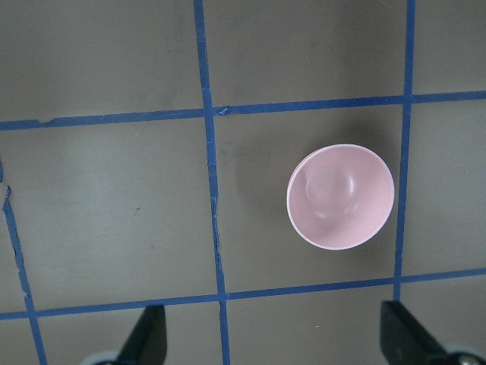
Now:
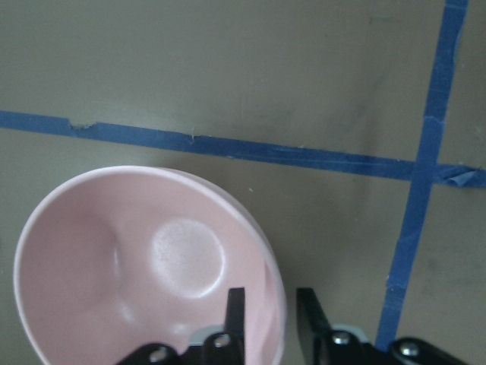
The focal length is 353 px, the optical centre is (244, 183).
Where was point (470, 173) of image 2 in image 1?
[225, 109]
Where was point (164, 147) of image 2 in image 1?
[90, 123]
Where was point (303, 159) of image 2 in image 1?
[156, 116]
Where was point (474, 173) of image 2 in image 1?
[227, 108]
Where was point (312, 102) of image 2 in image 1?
[153, 90]
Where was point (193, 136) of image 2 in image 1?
[103, 115]
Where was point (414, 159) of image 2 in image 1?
[202, 107]
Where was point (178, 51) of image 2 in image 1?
[86, 77]
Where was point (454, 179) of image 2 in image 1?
[220, 112]
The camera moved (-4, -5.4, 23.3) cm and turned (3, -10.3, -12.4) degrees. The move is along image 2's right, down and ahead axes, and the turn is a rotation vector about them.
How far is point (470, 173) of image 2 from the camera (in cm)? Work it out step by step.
Match in image 1: (225, 109)
Lens distortion: small
Without the rotation = (225, 109) rotated by (-3, 10.3, 12.4) degrees = (303, 132)
Disparity in x = 303 − 470 = -167 px
Pixels from centre = 303 − 244 = 59 px
Depth = (focal length × move right − pixels from centre × move ahead) / disparity = (353 × (-4) − 59 × 23.3) / (-167) = (-1412 − 1374.7) / (-167) = -2786.7 / (-167) = 16.7 cm
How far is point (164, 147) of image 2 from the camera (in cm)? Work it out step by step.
Match in image 1: (90, 123)
Lens distortion: small
Without the rotation = (90, 123) rotated by (-3, 10.3, 12.4) degrees = (174, 122)
Disparity in y = 122 − 147 = -25 px
Pixels from centre = 122 − 183 = -61 px
Depth = (focal length × move down − pixels from centre × move ahead) / disparity = (353 × (-5.4) − (-61) × 23.3) / (-25) = (-1906.2 − (-1421.3)) / (-25) = -484.9 / (-25) = 19.4 cm
